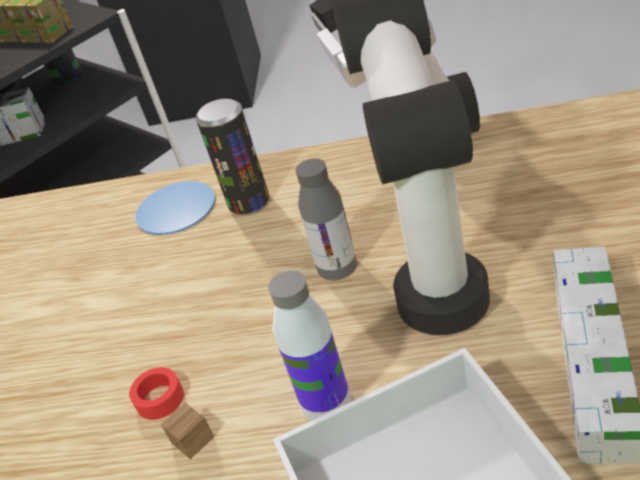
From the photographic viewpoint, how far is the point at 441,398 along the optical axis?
658 millimetres

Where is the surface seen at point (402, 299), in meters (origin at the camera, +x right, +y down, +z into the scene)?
(0.076, 0.055, 0.719)

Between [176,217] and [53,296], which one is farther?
[176,217]

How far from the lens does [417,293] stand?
2.358ft

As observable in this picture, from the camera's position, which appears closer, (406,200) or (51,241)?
(406,200)

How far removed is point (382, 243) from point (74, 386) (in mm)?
349

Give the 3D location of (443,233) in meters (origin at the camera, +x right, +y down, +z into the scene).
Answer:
(0.106, -0.006, 0.663)

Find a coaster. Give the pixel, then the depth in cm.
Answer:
(175, 208), 96.5 cm

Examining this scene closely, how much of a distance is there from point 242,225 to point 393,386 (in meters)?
0.354

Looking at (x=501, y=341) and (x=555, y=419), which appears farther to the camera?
(x=501, y=341)

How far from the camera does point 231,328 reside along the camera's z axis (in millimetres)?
787

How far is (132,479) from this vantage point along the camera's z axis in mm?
670

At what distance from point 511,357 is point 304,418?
7.48 inches

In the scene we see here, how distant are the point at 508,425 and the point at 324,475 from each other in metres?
0.153

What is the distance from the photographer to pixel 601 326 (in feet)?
2.082

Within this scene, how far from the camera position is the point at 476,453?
0.615m

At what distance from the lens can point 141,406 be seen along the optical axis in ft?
2.318

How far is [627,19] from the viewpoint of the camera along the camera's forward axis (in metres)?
2.539
